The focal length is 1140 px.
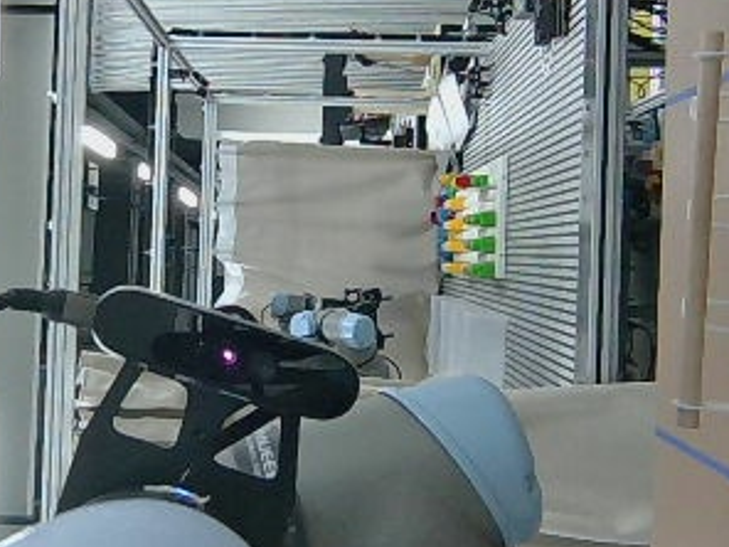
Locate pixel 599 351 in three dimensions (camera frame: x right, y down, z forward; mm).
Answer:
(419, 138, 2104)

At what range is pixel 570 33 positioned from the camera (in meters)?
2.19

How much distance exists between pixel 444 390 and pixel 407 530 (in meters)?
0.07

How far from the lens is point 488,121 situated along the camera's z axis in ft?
10.29

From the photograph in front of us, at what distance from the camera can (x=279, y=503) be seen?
15.32 inches

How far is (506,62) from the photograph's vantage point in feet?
9.46

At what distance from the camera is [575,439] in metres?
1.96

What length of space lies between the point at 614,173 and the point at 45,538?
200.4 centimetres

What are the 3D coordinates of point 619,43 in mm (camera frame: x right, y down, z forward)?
(448, -409, 2059)

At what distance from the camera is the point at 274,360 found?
1.204 ft

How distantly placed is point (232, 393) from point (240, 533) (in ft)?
0.17

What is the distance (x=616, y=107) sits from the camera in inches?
81.70

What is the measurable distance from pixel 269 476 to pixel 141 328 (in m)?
0.07

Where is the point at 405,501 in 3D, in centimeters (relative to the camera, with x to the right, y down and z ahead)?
(1.6, 9.1, 46.0)

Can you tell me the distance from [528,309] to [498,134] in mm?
593

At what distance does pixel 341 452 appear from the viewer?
46.8cm

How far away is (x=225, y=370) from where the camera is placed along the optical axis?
0.36 meters
